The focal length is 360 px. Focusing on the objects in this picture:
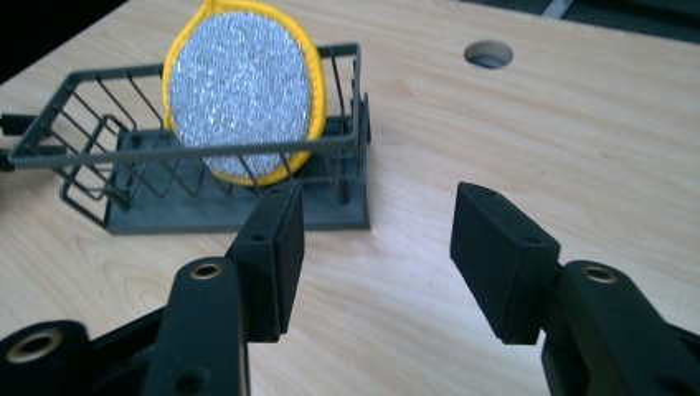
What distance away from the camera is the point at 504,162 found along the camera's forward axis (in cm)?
30.2

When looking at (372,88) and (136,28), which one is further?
(136,28)

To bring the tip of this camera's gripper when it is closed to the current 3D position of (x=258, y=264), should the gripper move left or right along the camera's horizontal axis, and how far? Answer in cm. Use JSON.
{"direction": "left", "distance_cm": 2.7}

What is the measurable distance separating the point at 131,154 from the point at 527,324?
231 millimetres

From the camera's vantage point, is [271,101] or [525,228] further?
[271,101]

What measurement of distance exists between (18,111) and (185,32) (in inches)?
14.10

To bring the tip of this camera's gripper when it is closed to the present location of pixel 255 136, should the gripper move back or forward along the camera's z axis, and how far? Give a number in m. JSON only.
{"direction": "forward", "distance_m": 0.125}

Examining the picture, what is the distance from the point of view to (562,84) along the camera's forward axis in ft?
1.118

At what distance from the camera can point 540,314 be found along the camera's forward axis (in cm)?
7.4

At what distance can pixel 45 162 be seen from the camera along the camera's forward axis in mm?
229

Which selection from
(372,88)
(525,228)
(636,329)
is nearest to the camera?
(636,329)

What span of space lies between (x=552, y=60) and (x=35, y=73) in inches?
25.19

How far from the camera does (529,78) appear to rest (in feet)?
1.153

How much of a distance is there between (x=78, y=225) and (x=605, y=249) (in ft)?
1.433

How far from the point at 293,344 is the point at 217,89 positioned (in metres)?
0.179

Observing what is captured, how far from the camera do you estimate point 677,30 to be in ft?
4.090

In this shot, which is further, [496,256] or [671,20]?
[671,20]

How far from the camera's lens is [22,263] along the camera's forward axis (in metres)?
0.315

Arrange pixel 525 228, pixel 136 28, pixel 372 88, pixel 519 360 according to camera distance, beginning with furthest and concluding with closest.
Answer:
pixel 136 28 → pixel 372 88 → pixel 519 360 → pixel 525 228

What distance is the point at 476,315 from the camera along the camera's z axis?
0.781 ft

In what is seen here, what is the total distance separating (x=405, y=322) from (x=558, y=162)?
0.184 m

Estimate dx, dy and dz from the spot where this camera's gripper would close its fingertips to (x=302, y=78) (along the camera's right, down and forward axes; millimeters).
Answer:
(-38, -83, 116)

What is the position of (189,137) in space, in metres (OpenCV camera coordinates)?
(-0.111, -0.041, 0.247)

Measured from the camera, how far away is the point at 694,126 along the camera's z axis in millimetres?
296

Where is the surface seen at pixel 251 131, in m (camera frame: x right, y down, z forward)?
(-0.065, -0.044, 0.238)

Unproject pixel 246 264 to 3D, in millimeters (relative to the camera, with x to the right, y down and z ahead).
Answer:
(-21, 14, 74)

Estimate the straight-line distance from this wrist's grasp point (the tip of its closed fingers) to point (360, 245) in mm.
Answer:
167
